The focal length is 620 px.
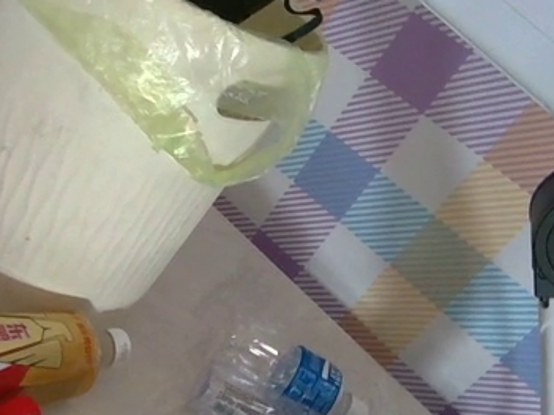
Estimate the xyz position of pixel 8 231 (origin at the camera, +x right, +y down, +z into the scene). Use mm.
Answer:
(-187, 16, 412)

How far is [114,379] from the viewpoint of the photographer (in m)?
0.50

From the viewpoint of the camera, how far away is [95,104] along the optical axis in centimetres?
36.0

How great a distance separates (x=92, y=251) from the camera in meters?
0.43

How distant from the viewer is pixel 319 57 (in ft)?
1.39

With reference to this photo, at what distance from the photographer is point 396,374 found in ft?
2.79

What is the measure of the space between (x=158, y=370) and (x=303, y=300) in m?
0.30

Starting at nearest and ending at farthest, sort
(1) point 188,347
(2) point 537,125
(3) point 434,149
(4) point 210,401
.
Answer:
(4) point 210,401, (1) point 188,347, (2) point 537,125, (3) point 434,149

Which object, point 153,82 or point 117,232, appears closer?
point 153,82

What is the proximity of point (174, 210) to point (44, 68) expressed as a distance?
13.2 cm

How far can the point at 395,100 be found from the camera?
0.82 metres

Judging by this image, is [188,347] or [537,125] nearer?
[188,347]

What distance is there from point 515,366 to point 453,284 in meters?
0.12

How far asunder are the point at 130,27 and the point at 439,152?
54.0 cm

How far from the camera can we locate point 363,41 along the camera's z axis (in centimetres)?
83.0

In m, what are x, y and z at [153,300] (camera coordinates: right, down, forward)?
(-0.125, 0.094, 0.615)

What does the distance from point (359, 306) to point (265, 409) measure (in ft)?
1.19

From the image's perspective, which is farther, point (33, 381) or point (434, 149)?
point (434, 149)

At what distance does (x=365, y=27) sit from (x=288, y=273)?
1.141 feet

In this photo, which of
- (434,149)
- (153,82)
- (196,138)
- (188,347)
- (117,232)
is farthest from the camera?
(434,149)

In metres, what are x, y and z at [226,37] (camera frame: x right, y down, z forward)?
(-0.029, -0.094, 0.352)

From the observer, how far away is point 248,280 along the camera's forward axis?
0.76 m

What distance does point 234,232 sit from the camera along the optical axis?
0.83 metres
